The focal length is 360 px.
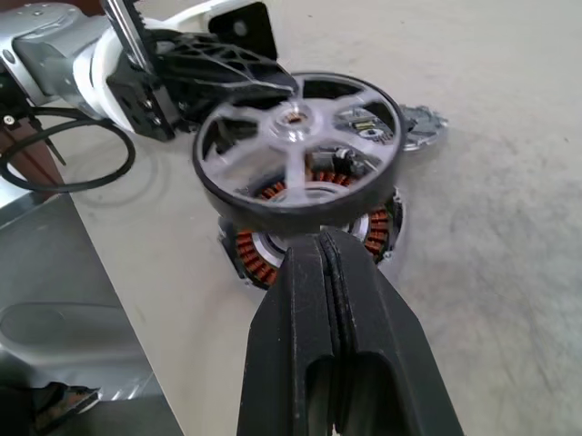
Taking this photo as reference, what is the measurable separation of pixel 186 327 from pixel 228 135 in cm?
9.8

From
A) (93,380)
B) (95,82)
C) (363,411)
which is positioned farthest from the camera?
(93,380)

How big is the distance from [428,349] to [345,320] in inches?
0.61

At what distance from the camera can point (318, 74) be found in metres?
0.16

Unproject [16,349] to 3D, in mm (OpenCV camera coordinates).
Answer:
(-279, 136, 368)

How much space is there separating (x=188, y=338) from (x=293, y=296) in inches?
5.15

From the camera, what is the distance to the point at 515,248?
6.93 inches

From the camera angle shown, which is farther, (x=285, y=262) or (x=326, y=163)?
(x=326, y=163)

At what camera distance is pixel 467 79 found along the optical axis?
0.27 m

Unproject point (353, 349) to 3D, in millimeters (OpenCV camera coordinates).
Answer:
(11, 22, 59)

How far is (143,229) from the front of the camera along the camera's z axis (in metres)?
0.23

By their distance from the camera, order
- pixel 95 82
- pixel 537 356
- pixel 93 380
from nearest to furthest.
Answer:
pixel 537 356 → pixel 95 82 → pixel 93 380

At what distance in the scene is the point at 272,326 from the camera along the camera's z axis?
6.5cm

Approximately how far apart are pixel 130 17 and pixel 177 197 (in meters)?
0.12

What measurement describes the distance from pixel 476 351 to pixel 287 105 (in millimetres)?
131

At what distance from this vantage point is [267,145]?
15.1 centimetres

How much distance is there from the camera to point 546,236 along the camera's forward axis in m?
0.18

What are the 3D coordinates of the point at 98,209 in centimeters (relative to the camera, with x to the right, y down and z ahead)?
(-13.4, -0.6, 25.5)

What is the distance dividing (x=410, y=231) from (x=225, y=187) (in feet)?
0.35

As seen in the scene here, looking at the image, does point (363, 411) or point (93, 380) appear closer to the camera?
point (363, 411)

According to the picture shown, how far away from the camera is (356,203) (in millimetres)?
142

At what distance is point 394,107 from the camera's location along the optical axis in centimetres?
16.2
